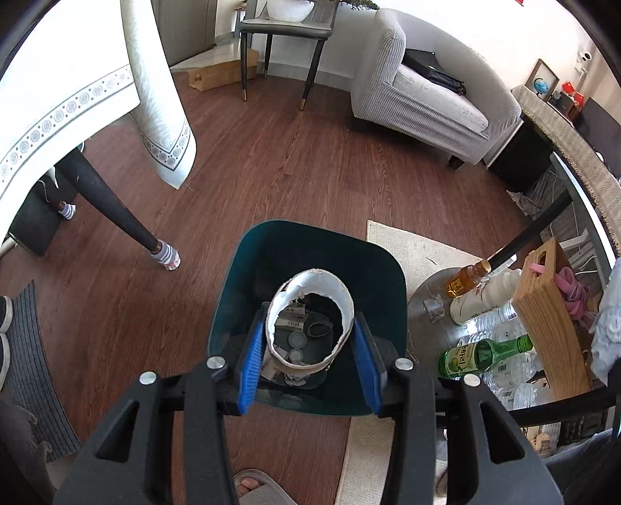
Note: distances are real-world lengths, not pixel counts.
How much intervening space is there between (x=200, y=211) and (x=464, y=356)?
718 millimetres

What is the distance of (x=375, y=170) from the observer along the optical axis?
33.49 inches

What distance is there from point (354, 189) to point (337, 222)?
164 mm

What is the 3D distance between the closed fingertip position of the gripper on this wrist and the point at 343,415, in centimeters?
15.1

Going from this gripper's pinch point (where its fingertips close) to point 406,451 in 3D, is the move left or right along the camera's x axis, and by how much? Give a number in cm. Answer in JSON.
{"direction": "right", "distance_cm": 2.3}

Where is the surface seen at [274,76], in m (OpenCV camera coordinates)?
(-0.222, -1.157, 1.197)

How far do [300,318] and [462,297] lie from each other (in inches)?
14.25

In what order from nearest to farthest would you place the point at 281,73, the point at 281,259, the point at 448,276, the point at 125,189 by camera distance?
the point at 281,259
the point at 448,276
the point at 125,189
the point at 281,73

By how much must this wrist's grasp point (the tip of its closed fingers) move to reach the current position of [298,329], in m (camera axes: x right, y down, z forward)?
(-0.022, 0.123, 0.378)

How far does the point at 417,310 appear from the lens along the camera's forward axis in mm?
448

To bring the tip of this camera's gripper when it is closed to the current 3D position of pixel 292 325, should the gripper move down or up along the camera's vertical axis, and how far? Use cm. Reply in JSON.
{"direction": "down", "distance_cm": 11.3}

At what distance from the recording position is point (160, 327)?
45.3cm

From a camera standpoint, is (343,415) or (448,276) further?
(448,276)

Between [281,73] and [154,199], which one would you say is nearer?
[154,199]

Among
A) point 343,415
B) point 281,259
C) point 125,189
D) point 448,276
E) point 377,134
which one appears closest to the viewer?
point 343,415

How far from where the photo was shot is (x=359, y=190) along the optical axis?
77.6cm

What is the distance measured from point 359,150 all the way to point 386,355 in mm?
963

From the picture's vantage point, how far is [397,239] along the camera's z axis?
698 millimetres

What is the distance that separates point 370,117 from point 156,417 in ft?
3.435

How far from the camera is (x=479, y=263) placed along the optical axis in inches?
15.82

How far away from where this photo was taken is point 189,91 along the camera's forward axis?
983mm

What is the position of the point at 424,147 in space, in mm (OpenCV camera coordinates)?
(614, -581, 1059)

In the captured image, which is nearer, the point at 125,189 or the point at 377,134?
the point at 125,189

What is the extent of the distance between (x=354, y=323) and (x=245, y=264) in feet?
0.774

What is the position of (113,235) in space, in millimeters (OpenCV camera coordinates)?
(-576, -64, 525)

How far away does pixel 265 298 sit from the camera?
0.484 meters

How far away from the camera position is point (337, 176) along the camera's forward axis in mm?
785
